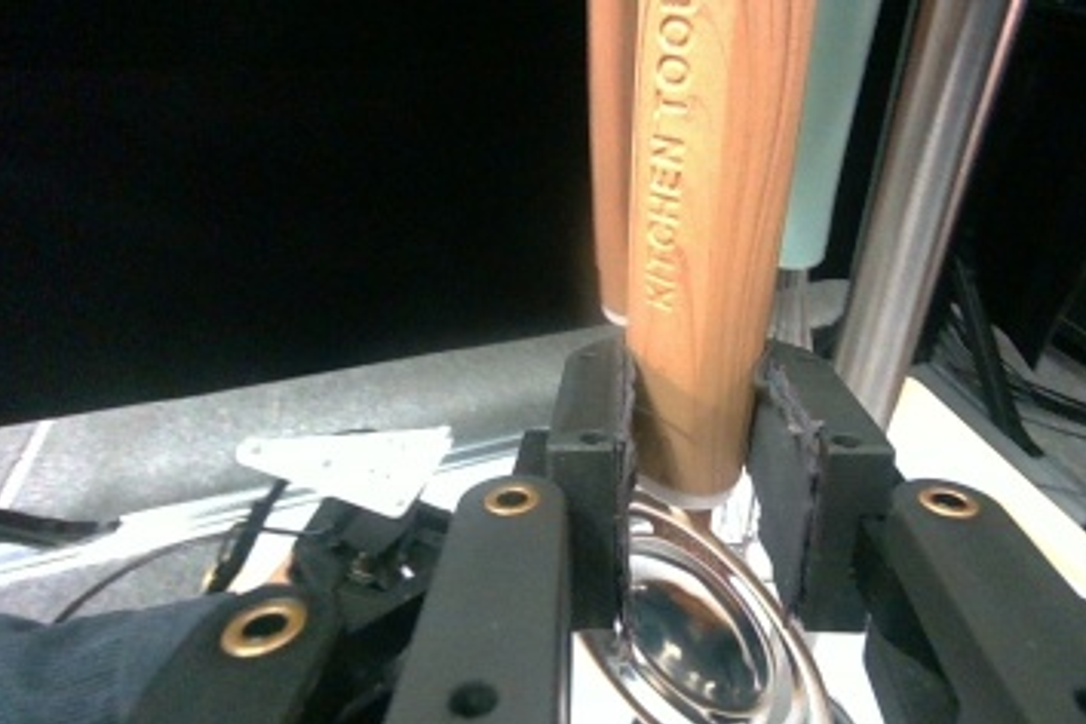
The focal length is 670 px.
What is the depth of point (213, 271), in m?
1.106
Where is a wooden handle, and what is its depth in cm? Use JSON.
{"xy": [722, 47], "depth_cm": 7.6}
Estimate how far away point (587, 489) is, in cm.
7.6
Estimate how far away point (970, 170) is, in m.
0.133
